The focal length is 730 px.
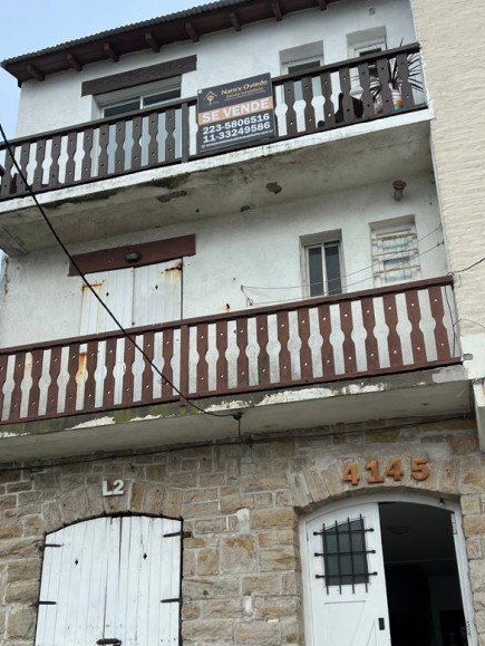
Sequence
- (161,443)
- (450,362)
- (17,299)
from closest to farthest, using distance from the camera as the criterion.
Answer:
(450,362)
(161,443)
(17,299)

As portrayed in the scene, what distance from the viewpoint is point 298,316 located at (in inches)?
295

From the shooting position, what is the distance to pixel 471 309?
6.98 meters

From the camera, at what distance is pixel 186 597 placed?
288 inches

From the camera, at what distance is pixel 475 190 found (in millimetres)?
7490

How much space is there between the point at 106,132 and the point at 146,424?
13.8 feet

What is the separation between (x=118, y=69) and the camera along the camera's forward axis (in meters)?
11.2

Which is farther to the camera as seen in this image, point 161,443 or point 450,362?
point 161,443

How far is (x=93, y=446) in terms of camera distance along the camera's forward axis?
26.7ft

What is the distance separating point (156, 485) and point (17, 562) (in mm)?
1794

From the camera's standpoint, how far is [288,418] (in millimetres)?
7433

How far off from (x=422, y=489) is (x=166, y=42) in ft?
24.8

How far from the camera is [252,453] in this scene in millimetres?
7700

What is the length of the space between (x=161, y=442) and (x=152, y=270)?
2516 millimetres

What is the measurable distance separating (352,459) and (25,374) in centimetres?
382

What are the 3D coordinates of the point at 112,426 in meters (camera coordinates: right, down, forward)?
(-1.35, 1.08, 7.56)

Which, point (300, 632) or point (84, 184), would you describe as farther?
point (84, 184)

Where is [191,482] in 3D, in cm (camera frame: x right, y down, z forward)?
(-55, 172, 778)

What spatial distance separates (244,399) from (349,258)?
248 centimetres

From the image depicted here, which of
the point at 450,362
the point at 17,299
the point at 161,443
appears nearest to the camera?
the point at 450,362

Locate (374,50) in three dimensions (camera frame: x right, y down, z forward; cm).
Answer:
(181, -372, 1021)

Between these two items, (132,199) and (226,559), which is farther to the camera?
(132,199)

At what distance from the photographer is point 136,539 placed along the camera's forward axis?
776cm
